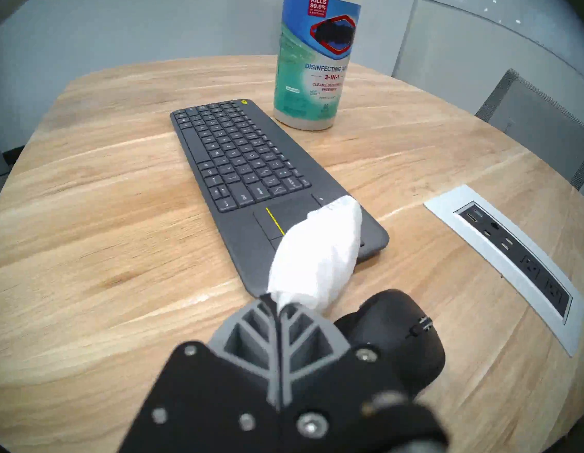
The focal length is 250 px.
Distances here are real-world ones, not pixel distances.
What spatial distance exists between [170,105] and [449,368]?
525 mm

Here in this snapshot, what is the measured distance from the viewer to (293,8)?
29.3cm

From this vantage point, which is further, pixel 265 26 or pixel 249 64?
pixel 265 26

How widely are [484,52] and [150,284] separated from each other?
111.22 inches

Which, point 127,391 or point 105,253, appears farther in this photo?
point 105,253

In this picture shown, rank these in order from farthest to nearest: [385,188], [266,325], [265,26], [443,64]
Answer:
[443,64] > [265,26] > [385,188] > [266,325]

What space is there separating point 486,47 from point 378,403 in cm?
282.0

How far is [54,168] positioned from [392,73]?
10.279 ft

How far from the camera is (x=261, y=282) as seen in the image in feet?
0.61

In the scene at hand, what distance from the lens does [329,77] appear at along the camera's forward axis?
348 mm

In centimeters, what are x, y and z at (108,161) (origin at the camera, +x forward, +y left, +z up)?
(28.1, 22.8, 8.2)

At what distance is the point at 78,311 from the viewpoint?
155 millimetres

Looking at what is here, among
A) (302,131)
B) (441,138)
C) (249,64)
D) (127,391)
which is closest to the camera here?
(127,391)

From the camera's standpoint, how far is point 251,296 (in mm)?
189

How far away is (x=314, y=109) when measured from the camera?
14.89 inches

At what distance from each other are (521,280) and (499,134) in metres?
0.57

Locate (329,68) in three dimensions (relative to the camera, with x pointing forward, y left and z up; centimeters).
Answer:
(33.9, -5.4, 22.2)

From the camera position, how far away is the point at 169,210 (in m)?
0.24

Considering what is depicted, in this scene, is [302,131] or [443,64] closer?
[302,131]

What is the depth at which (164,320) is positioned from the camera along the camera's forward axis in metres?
0.17

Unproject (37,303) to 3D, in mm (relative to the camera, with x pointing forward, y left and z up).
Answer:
(150, 196, -59)

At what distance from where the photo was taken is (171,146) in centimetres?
32.1

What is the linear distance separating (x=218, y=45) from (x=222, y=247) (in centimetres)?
208.3
